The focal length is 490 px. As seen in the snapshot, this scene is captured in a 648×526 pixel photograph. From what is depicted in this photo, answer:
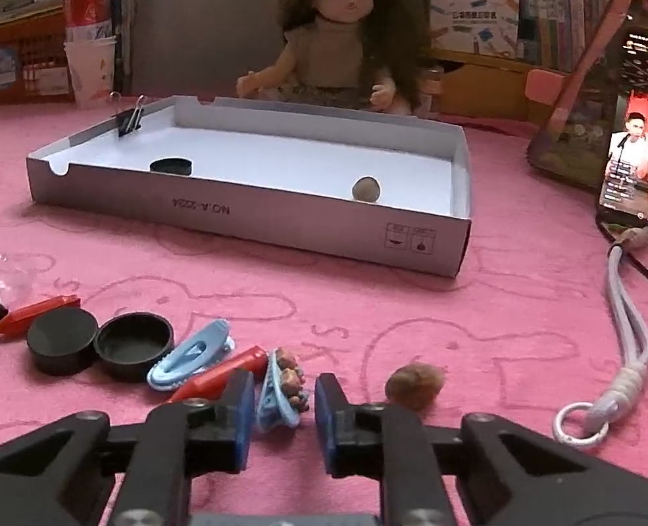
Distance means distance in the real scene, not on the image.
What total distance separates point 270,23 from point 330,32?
126mm

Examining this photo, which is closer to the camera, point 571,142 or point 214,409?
point 214,409

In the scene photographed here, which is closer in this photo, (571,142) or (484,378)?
(484,378)

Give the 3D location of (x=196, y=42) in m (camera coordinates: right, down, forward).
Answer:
(-0.177, -0.315, 0.631)

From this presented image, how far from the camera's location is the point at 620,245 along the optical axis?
0.950ft

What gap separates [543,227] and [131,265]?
284 millimetres

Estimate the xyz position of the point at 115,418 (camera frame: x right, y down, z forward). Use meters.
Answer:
(-0.077, 0.058, 0.165)

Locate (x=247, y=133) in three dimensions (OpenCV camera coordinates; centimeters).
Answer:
(-7.8, -13.4, 48.9)

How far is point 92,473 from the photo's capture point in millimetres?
73

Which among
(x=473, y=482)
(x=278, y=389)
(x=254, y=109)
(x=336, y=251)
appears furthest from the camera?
(x=254, y=109)

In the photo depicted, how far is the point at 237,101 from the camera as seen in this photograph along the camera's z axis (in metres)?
0.48

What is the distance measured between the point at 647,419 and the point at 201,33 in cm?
67.6

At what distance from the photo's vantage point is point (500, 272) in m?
0.28

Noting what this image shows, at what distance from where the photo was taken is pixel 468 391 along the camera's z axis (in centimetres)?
19.2

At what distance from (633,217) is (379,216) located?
24.3 cm

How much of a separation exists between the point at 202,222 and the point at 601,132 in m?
0.36

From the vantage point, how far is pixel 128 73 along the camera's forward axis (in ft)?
2.14

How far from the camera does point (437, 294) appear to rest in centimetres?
25.4

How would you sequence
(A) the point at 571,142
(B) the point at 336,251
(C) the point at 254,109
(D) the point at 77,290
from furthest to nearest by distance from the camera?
1. (C) the point at 254,109
2. (A) the point at 571,142
3. (B) the point at 336,251
4. (D) the point at 77,290

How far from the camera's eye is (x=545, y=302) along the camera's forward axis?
0.25 m

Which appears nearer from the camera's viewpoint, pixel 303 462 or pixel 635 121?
pixel 303 462

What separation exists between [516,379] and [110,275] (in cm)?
20.9

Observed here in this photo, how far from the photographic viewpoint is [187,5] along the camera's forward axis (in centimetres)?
61.3
